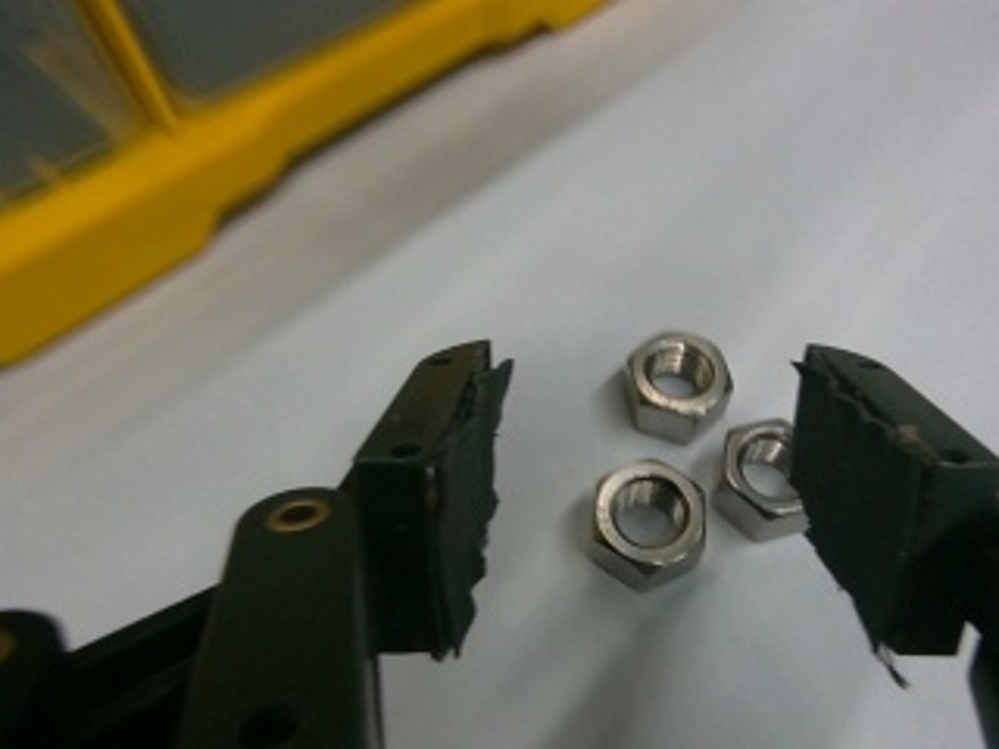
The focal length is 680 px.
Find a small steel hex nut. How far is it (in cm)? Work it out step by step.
Location: (644, 563)
Opposite edges: (647, 460), (647, 588)
Apparent size = 588 - 460 = 128 px
Actual size ≈ 2.4 cm
Depth = focal length × actual size / apparent size = 680 × 2.4 / 128 = 12.8 cm
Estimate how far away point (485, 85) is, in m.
0.219
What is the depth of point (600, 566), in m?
0.132
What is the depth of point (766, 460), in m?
0.144
